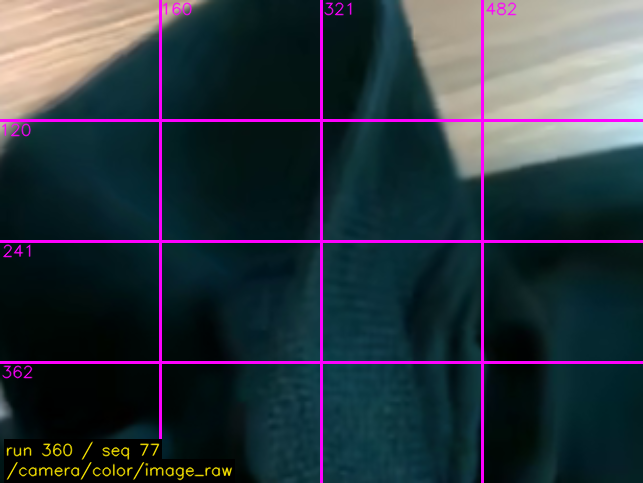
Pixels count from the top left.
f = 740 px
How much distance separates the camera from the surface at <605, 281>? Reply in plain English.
The z-distance from the camera to the surface at <605, 281> is 281 millimetres.
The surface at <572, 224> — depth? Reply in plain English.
The z-distance from the camera to the surface at <572, 224> is 287 millimetres.
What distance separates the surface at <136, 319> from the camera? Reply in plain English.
Seen from the camera, the surface at <136, 319> lies at a depth of 233 millimetres.
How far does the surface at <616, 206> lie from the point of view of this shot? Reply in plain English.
The surface at <616, 206> is at a depth of 292 millimetres.
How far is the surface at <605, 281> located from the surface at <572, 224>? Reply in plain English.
The surface at <605, 281> and the surface at <572, 224> sit about 26 millimetres from each other.
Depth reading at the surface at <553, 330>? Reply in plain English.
The surface at <553, 330> lies at roughly 268 millimetres from the camera.
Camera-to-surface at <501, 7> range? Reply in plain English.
From the lens, the surface at <501, 7> is about 307 millimetres away.
